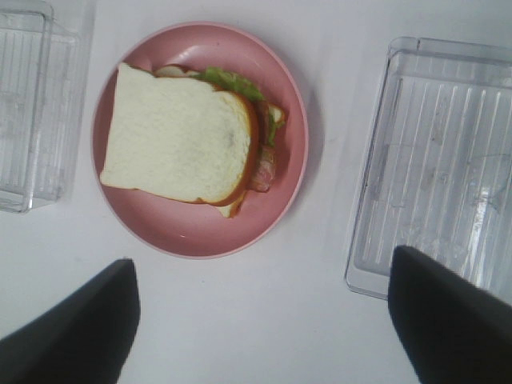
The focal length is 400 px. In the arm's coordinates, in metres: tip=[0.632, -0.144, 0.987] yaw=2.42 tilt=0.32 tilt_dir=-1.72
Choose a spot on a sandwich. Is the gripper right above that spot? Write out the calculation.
Sandwich: pixel (175, 135)
Where the gripper would land: (303, 192)
Gap right in the picture ≈ -0.107 m
Gap up in the picture ≈ 0.051 m
Picture right, in the arm's axes = (cos(yaw), sin(yaw)) = (cos(2.42), sin(2.42)) = (-0.751, 0.661)
Picture up, in the arm's axes = (-sin(yaw), cos(yaw)) = (-0.661, -0.751)
Move = gap right × picture right + gap up × picture up = -0.107 × (-0.751, 0.661) + 0.051 × (-0.661, -0.751) = (0.047, -0.109) m
Target = tip + move = (0.632, -0.144) + (0.047, -0.109) = (0.679, -0.253) m
Distance to move = √(0.047² + (-0.109)²) = 0.119 m
Lined up (within 0.02 m)? 0.119 ≥ 0.02, so no
